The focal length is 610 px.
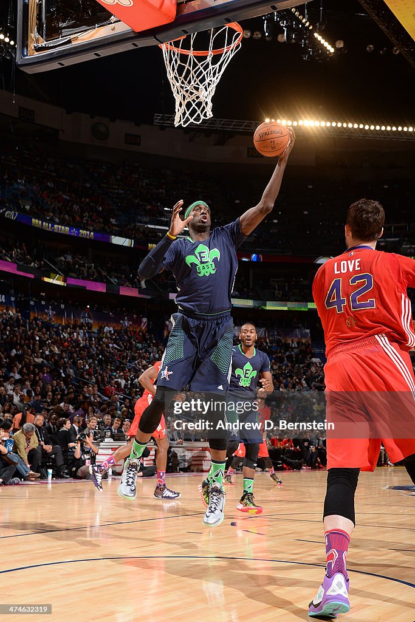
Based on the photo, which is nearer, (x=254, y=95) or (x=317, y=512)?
(x=317, y=512)

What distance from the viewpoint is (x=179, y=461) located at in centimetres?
1644

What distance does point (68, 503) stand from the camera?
836 cm

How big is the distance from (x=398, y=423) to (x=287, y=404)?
65.7 feet

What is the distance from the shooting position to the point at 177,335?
5223 millimetres

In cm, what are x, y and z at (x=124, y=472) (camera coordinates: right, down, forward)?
(-71, 139, 529)

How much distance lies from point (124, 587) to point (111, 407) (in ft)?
53.8

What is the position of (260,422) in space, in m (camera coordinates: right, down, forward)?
(0.77, 1.63, 8.94)

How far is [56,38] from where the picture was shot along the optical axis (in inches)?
210

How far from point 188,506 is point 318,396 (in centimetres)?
1708

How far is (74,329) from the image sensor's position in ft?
84.0

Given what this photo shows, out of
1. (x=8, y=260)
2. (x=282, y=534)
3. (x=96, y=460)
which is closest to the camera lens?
(x=282, y=534)

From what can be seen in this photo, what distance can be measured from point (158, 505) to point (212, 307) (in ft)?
13.6

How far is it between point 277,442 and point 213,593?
1521 cm

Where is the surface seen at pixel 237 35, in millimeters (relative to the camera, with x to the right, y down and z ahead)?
(396, -3592, 7984)

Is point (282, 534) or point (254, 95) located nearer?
point (282, 534)

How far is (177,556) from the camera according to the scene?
14.8ft

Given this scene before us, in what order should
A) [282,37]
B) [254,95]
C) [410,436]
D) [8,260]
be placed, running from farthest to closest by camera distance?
1. [254,95]
2. [8,260]
3. [282,37]
4. [410,436]

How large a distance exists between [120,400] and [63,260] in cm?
824

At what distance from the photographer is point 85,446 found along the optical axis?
13.7 m

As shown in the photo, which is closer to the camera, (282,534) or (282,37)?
(282,534)

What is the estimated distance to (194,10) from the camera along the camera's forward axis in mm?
4891

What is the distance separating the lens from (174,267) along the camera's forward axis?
5.37 m
